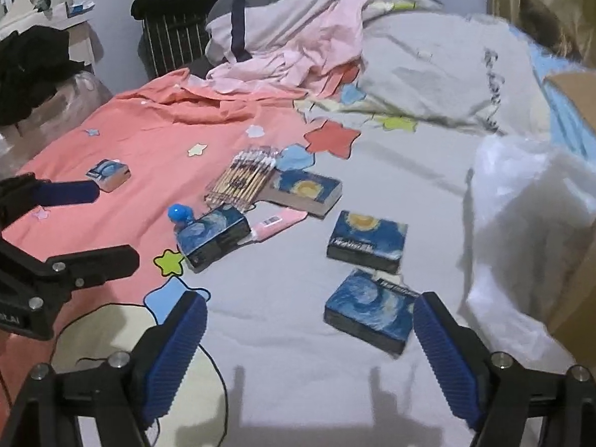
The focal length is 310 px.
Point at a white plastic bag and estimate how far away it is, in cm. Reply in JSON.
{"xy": [535, 218], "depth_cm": 25.3}
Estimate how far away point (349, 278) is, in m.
0.226
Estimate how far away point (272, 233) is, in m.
0.292
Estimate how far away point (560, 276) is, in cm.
22.9
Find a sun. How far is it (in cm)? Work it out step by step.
Position in the image: (362, 221)
Endpoints: (346, 220), (377, 225)
Apparent size = sqrt((377 - 346)**2 + (225 - 220)**2) = 31 px
Actual size ~ 2.8 cm
Distance = focal length * actual size / apparent size = 310 * 2.8 / 31 = 28.0 cm
